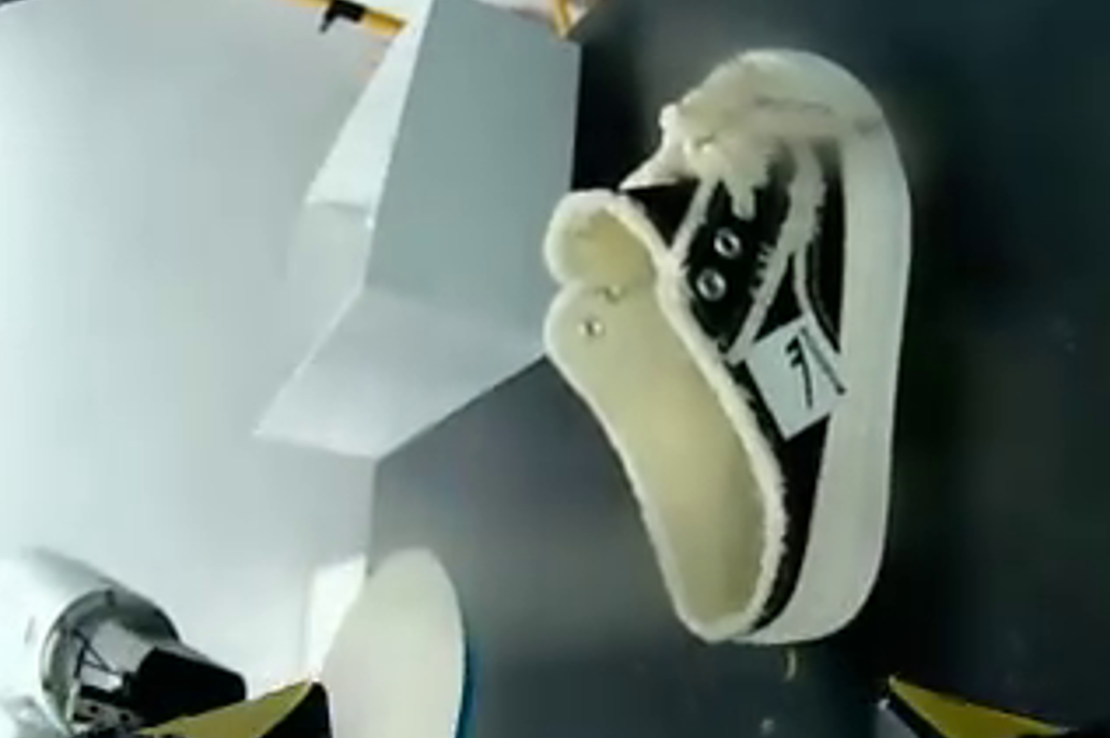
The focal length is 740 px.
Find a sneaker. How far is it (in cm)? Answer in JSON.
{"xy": [730, 309], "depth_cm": 23.5}
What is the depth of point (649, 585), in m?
0.368
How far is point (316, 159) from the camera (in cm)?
161.6
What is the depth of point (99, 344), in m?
1.290
